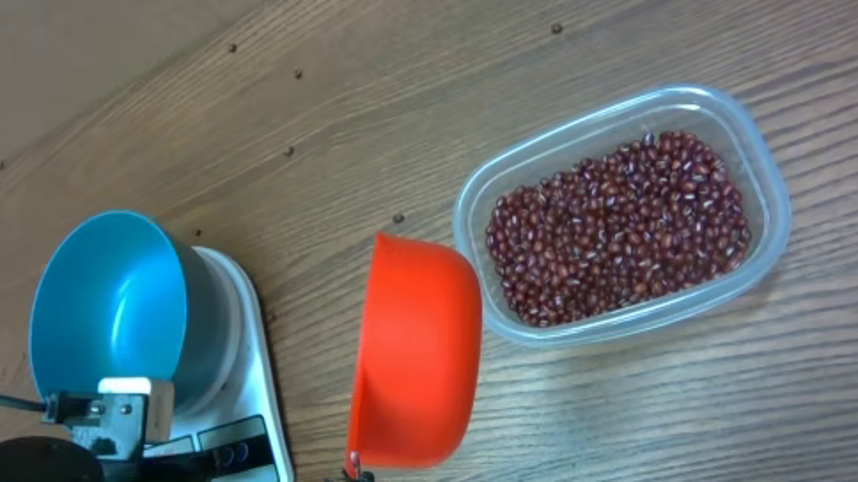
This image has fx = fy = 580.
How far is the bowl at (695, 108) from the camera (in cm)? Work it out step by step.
Real size ≈ 12.0 cm
Opposite edges: (583, 116), (662, 325)
Size in pixels = √((662 − 583)² + (325 − 116)²) = 223 px
Distance = focal length × real size / size in pixels = 580 × 12.0 / 223 = 31.2 cm
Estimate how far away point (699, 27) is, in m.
0.360
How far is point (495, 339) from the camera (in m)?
0.390
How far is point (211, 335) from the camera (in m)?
0.412
